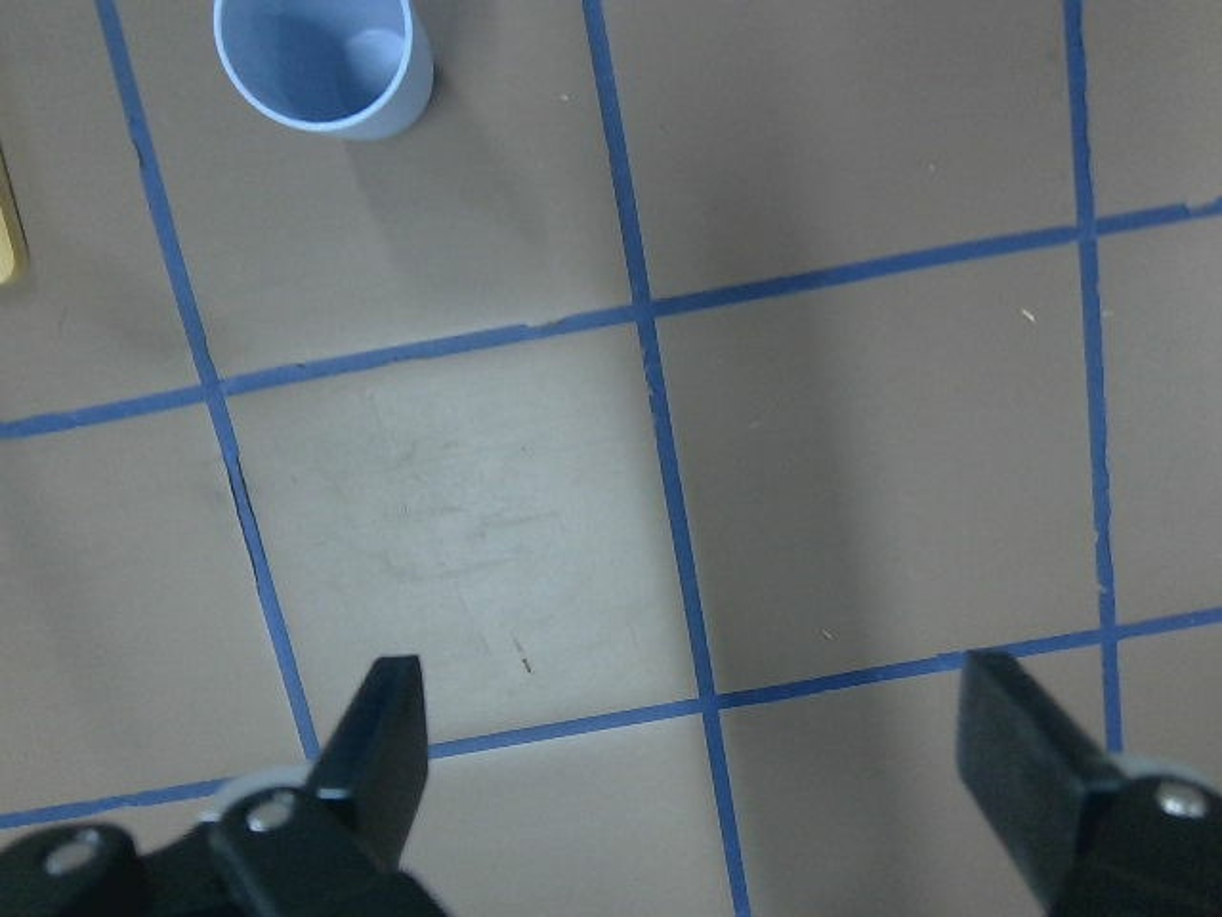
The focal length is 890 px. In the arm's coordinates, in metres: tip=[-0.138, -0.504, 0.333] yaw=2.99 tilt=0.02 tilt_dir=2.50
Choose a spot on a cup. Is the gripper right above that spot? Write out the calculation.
Cup: pixel (340, 67)
Spot straight below the gripper: (649, 393)
Error right in the picture ≈ -0.156 m
Error up in the picture ≈ 0.170 m
Picture right, in the arm's axes = (cos(yaw), sin(yaw)) = (cos(2.99), sin(2.99)) = (-0.989, 0.151)
Picture up, in the arm's axes = (-sin(yaw), cos(yaw)) = (-0.151, -0.989)
Move = error right · picture right + error up · picture up = -0.156 · (-0.989, 0.151) + 0.170 · (-0.151, -0.989) = (0.129, -0.192) m
New position = tip + move = (-0.138, -0.504) + (0.129, -0.192) = (-0.009, -0.696) m
Length of the move = √(0.129² + (-0.192)²) = 0.231 m
Lined up (within 0.02 m)? 0.231 ≥ 0.02, so no
